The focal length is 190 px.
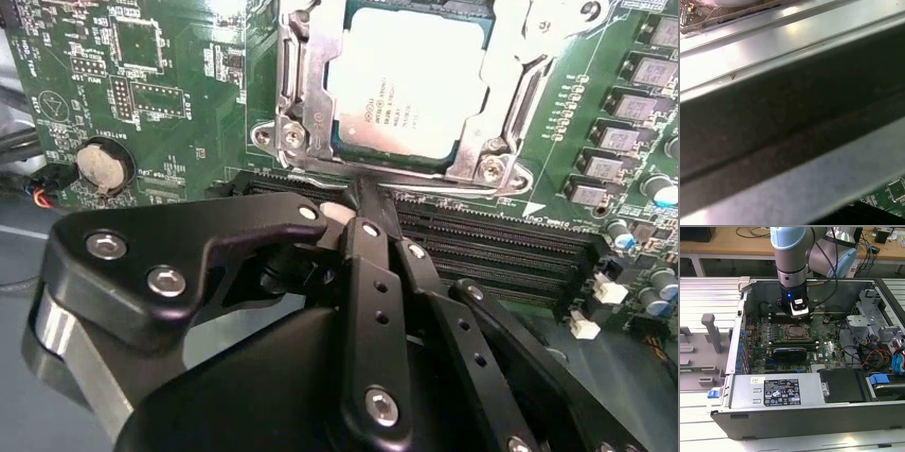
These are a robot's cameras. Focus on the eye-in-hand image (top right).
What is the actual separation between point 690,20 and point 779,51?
0.099 metres

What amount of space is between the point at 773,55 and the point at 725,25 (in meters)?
0.064

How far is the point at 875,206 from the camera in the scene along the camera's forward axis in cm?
17.3

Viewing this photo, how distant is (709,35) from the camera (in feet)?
0.669

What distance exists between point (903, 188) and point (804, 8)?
22.1 cm

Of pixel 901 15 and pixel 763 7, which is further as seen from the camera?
pixel 901 15

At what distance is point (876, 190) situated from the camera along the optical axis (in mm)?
175

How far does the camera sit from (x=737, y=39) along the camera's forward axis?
0.207 m

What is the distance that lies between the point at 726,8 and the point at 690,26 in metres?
0.043

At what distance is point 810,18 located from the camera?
0.716 ft

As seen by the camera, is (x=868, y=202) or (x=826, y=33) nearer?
(x=868, y=202)

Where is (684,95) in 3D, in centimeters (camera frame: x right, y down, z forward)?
(-11.7, -1.9, 19.9)

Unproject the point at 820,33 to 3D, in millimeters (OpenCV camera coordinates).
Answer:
(33, -92, 219)

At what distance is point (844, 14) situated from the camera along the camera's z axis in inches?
8.77

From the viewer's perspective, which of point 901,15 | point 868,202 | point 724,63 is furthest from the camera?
point 901,15

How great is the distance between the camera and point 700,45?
0.202 m

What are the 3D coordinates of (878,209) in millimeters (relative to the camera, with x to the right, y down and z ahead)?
(61, 68, 129)

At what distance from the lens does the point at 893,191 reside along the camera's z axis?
17.7cm

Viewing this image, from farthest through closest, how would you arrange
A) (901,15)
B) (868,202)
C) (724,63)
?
1. (901,15)
2. (724,63)
3. (868,202)

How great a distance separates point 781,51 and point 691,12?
0.102 meters

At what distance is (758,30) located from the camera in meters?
0.211

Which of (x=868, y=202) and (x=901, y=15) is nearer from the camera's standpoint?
(x=868, y=202)

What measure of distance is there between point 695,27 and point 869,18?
0.202 meters
